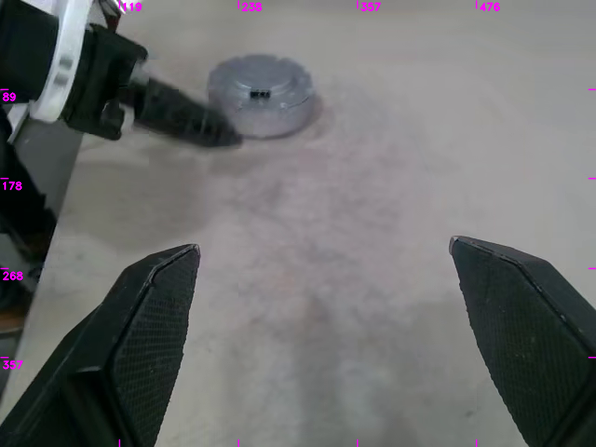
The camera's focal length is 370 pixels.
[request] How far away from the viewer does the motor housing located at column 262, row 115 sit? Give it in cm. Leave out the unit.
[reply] 30.2
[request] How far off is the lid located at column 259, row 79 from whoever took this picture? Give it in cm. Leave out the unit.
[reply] 31.3
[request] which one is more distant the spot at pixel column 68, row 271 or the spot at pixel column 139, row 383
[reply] spot at pixel column 68, row 271
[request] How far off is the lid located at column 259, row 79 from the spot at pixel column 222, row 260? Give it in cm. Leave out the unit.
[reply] 17.0
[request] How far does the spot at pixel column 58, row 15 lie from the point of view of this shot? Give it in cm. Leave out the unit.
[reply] 18.9
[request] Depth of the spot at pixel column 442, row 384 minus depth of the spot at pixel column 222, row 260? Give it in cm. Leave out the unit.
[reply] -5.1
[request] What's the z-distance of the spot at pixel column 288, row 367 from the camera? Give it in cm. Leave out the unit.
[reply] 18.2
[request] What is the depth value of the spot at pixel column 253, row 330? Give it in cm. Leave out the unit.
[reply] 19.5
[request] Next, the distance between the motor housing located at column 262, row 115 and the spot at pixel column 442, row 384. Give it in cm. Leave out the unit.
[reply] 23.0
